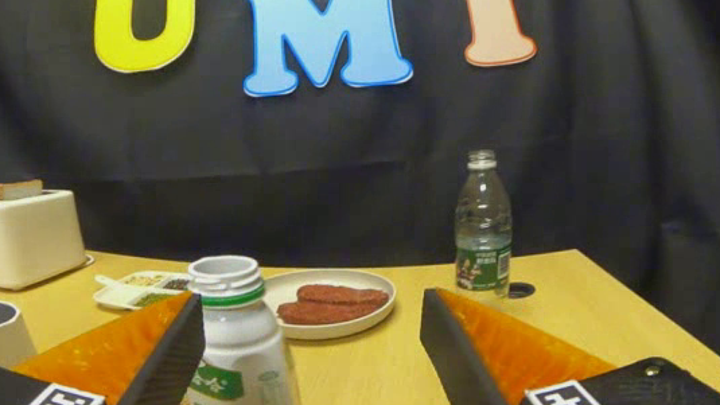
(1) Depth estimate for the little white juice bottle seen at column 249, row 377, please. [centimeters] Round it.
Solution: about 19 cm
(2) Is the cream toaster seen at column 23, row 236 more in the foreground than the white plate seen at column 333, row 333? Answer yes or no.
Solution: no
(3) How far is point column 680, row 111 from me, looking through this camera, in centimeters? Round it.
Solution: about 71 cm
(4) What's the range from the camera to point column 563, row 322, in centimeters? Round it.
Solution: about 42 cm
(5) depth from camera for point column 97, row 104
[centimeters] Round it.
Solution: about 87 cm
